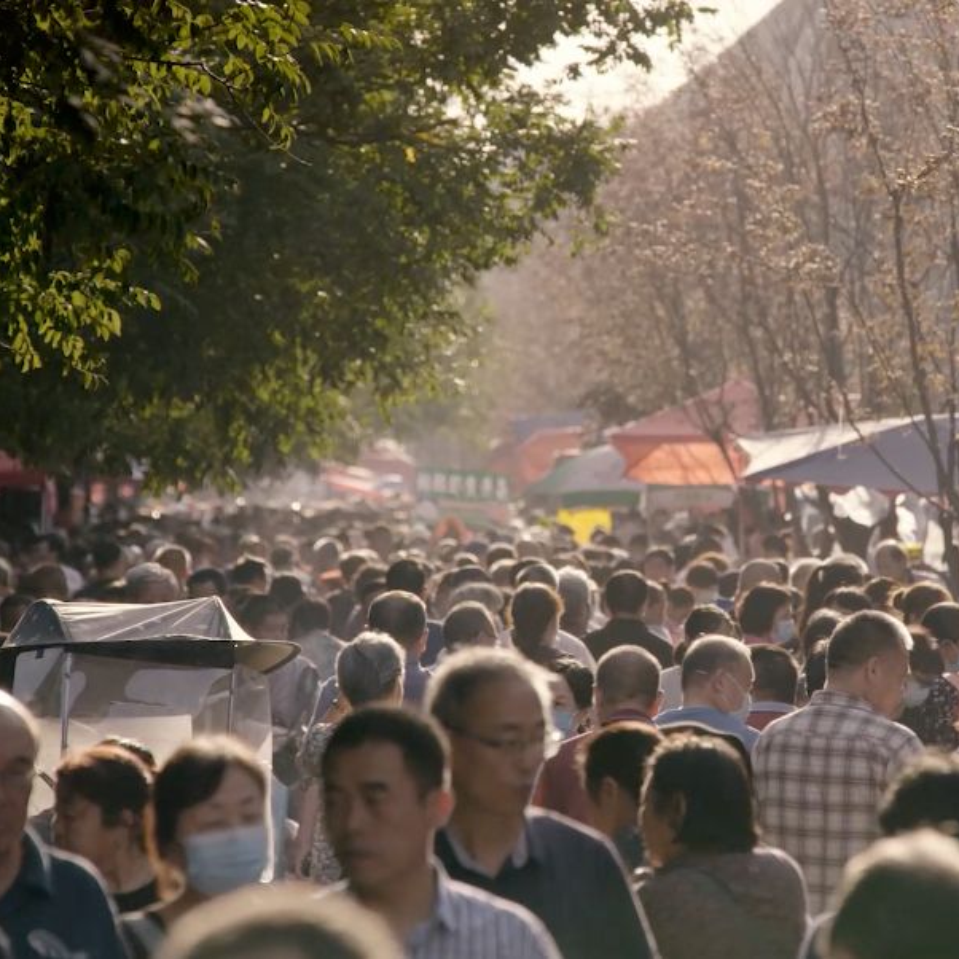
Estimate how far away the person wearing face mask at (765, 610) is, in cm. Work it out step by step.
Edge pixels: (765, 583), (765, 643)
Real span ≈ 29.2 cm
Span in pixels = 643 - 583 = 60 px
Focal length ≈ 4860 px
Depth = focal length · real span / span in pixels = 4860 · 29.2 / 60 = 2365.2 cm
